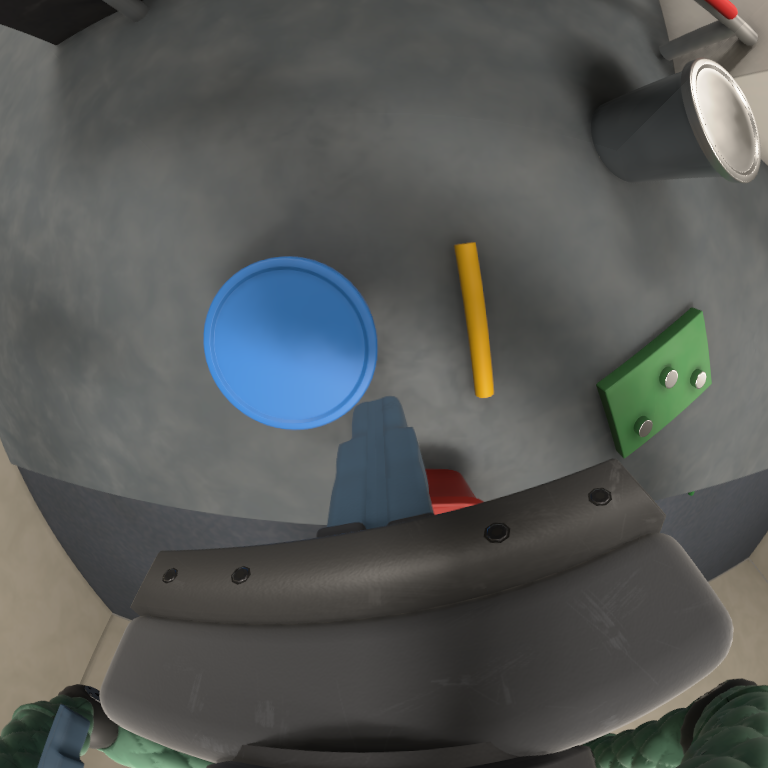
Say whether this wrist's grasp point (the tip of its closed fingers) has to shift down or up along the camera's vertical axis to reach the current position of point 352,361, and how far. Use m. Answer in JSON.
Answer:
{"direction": "up", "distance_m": 0.028}

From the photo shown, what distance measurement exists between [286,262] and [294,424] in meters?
0.097

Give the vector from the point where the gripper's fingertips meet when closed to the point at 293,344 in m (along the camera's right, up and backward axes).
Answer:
(-0.050, 0.038, -0.037)

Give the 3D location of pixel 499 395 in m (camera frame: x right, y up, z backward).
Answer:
(0.099, -0.010, -0.285)

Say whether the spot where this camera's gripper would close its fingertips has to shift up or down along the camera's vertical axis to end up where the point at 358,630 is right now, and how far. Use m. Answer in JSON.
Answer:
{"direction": "down", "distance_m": 0.022}

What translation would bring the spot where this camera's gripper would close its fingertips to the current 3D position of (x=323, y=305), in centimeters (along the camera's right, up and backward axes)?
(-3.1, 5.8, -2.9)

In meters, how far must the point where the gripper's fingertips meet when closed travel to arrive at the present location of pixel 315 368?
0.062

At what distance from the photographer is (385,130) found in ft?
0.654

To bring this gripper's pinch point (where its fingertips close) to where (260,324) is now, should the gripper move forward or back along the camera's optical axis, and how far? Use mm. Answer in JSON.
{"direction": "forward", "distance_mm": 31}

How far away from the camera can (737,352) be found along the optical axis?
0.902 feet

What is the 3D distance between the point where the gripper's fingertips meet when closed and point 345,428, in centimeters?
14.6

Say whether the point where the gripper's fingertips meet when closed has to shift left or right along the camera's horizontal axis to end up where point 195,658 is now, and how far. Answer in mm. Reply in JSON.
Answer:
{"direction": "left", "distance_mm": 31}

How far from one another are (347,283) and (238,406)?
0.101 meters

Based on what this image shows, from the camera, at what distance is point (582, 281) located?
0.807ft

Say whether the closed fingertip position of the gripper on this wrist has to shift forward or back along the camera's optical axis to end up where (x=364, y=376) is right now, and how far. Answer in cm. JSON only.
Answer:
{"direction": "forward", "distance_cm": 4.4}

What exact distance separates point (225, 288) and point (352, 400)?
9.8cm

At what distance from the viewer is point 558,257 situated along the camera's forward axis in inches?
9.38

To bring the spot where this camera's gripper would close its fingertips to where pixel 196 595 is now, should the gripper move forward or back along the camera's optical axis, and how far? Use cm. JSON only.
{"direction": "back", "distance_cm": 9.8}

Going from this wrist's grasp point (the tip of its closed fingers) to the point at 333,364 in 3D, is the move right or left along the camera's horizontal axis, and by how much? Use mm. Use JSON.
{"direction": "left", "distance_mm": 27}

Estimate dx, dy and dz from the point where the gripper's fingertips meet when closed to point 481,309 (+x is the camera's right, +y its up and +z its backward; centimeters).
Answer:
(7.2, 6.9, -8.8)
